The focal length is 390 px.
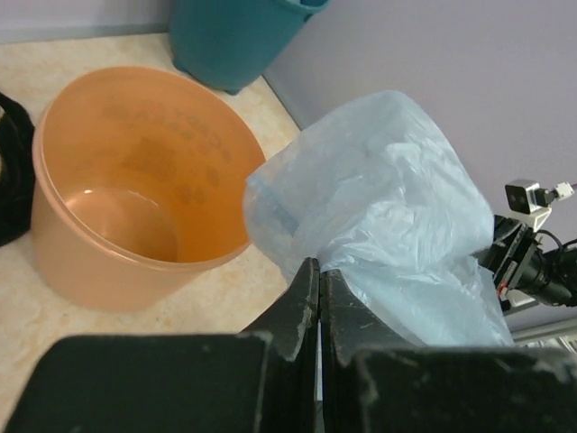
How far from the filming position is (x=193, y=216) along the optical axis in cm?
61.5

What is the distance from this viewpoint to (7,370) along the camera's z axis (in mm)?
469

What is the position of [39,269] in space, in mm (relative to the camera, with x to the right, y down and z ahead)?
(-321, 68, 528)

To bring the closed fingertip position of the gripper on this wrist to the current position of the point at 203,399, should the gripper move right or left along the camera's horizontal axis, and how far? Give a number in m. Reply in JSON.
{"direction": "left", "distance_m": 0.019}

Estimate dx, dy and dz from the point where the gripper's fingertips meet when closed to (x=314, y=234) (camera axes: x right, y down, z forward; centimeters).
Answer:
(-0.2, -1.2, 0.8)

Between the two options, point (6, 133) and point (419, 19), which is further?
point (419, 19)

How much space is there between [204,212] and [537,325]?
2.550 feet

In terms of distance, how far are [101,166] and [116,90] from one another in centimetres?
16.4

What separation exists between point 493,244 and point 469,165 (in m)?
0.354

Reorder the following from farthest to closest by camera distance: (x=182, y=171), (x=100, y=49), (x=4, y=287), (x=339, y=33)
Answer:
1. (x=339, y=33)
2. (x=100, y=49)
3. (x=182, y=171)
4. (x=4, y=287)

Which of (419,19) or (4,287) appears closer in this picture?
(4,287)

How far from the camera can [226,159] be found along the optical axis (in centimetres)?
53.1

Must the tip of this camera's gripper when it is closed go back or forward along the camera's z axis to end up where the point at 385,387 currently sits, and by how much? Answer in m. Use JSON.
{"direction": "back", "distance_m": 0.118}

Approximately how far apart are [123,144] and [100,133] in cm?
4.6

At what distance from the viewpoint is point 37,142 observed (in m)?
0.346

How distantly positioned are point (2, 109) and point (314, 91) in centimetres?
63.2

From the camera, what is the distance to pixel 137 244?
0.608 meters

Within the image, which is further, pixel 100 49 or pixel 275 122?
pixel 275 122

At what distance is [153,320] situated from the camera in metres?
0.577

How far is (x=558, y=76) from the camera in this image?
2.075ft

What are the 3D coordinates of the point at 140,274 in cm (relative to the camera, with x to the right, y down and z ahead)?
(-14.1, 5.6, 38.6)

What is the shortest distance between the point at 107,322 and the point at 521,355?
23.29 inches

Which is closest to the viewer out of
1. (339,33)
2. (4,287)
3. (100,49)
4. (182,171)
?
(4,287)

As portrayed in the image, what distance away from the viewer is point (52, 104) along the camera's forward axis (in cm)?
36.4

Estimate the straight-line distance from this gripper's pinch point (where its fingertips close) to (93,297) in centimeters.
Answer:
43.1

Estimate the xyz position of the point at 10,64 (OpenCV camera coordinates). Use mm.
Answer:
(-422, -231, 624)

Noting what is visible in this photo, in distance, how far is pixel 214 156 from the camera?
54.4 cm
